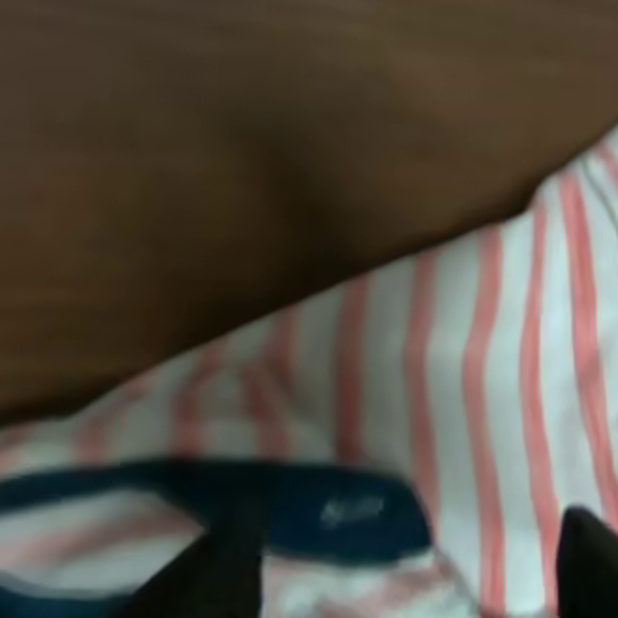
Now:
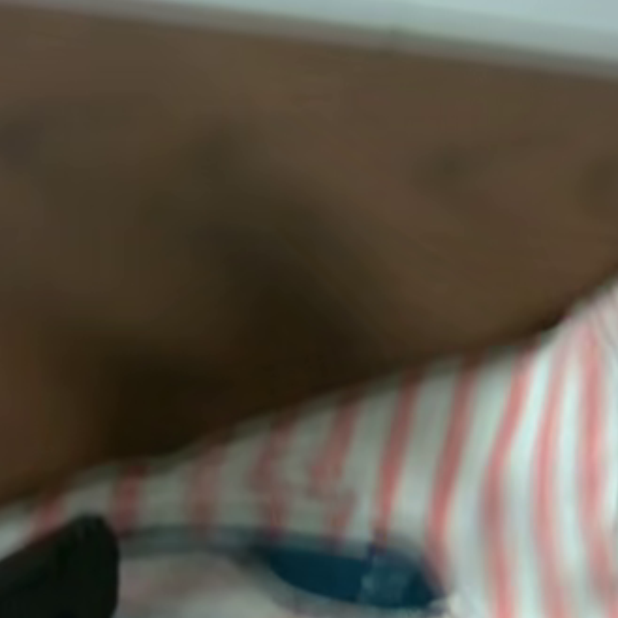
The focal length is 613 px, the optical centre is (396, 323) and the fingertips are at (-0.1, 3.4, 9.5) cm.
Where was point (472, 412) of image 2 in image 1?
[439, 294]
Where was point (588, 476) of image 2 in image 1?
[587, 361]
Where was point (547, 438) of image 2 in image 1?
[535, 319]
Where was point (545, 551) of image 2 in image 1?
[539, 454]
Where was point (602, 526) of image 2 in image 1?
[605, 420]
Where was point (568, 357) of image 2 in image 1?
[551, 219]
